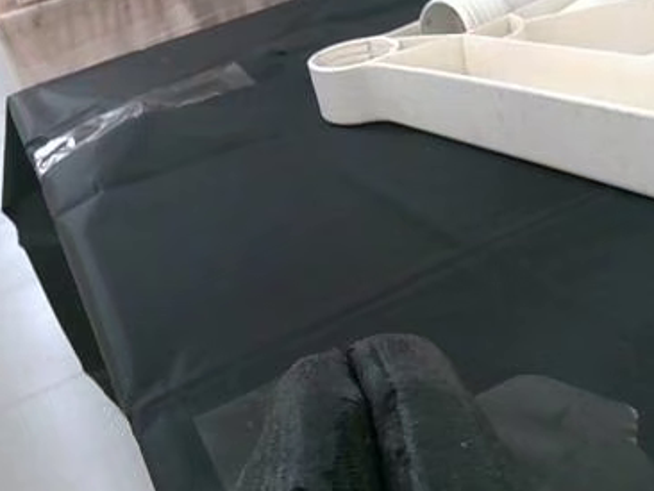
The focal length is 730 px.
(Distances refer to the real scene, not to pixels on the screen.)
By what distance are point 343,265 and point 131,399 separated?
0.312ft

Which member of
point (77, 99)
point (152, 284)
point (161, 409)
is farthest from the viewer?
point (77, 99)

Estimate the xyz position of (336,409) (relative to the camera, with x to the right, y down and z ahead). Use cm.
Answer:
(0.1, 1.7, 7.6)

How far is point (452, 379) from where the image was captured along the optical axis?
8.2 cm

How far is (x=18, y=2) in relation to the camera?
1.099 meters

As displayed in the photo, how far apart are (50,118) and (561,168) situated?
38.9 centimetres

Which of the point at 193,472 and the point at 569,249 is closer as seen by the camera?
the point at 193,472

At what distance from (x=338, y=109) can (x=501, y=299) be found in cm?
19.3

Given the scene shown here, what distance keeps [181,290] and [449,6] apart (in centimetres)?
24.3

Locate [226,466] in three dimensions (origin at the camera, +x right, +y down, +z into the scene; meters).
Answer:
(-0.029, 0.065, 0.207)

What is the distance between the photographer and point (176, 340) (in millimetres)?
267

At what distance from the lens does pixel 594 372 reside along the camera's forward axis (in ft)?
0.679

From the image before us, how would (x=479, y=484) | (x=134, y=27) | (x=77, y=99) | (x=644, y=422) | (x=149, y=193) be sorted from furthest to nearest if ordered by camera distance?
(x=134, y=27)
(x=77, y=99)
(x=149, y=193)
(x=644, y=422)
(x=479, y=484)

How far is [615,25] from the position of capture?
15.70 inches

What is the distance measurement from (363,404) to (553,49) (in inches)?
12.29

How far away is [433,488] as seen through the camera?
2.53 inches

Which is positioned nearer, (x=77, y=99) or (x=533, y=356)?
(x=533, y=356)

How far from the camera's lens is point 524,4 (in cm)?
42.9

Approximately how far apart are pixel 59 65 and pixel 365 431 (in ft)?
3.856

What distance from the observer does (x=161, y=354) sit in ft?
0.860

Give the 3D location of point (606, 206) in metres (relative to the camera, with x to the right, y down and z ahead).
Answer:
(0.106, -0.014, 0.280)

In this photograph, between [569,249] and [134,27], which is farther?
[134,27]

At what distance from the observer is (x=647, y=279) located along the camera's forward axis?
237 millimetres
